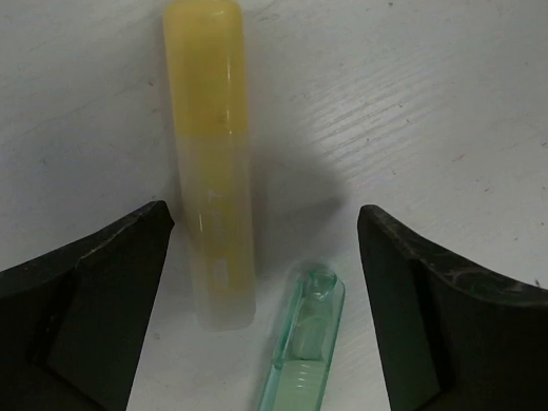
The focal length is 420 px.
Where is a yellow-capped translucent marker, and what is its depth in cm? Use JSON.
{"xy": [203, 25], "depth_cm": 12.2}
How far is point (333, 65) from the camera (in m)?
0.149
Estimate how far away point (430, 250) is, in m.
0.097
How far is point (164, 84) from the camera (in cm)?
14.0
